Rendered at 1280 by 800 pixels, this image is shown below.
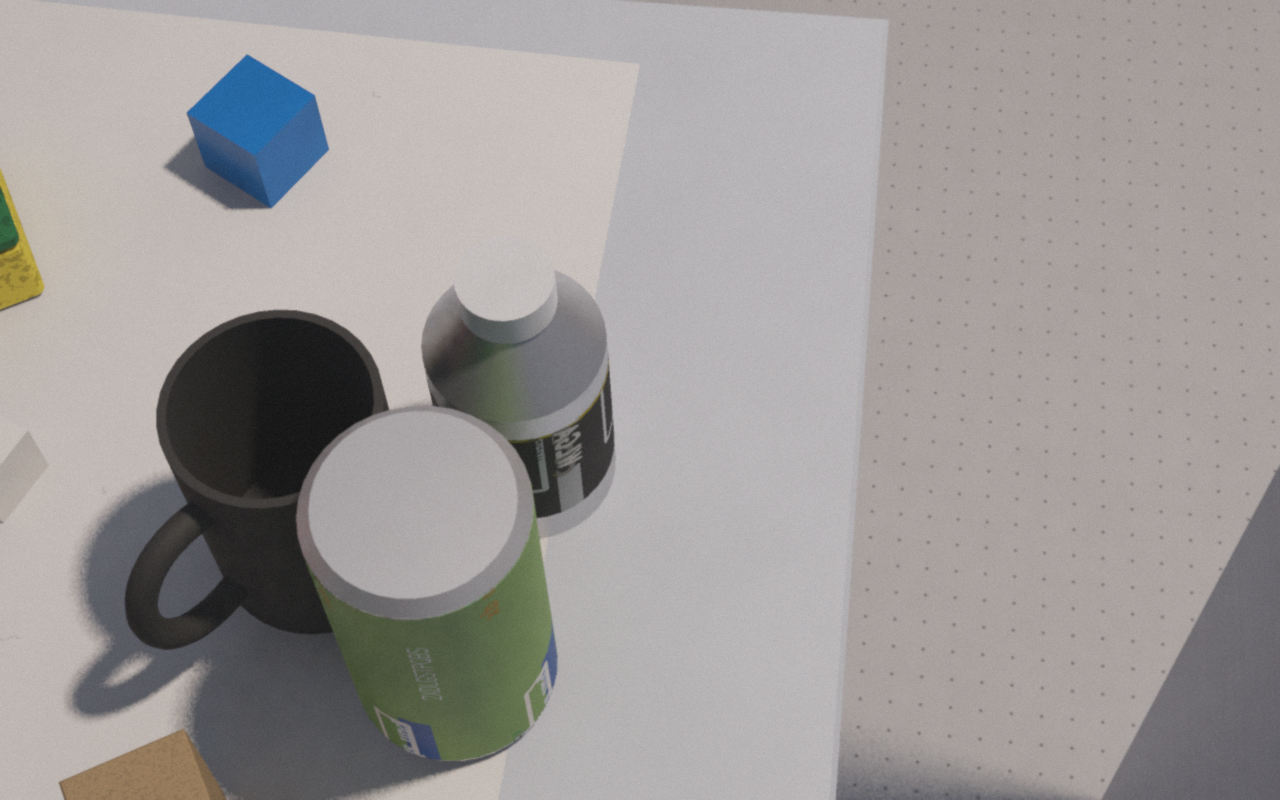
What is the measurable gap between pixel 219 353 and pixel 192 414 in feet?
0.072

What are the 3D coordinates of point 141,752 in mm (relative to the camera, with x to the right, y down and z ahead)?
(-146, 103, 596)

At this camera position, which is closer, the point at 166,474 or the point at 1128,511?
the point at 166,474

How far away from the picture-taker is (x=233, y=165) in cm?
75.4

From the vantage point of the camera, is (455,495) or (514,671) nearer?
(455,495)

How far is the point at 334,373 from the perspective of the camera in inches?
25.67

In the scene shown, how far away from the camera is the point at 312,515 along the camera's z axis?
0.562 metres

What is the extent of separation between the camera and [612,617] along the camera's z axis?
0.678m

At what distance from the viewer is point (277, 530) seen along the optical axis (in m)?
0.609

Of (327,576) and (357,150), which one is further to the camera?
(357,150)

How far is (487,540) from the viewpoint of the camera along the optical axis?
1.828 ft

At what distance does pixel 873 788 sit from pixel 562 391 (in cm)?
104.2

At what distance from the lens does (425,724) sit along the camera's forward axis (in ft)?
2.040

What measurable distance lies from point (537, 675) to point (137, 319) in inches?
8.59

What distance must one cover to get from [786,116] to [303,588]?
0.269m

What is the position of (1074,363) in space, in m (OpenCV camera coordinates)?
(0.380, -0.032, 1.781)

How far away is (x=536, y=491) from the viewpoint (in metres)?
0.663
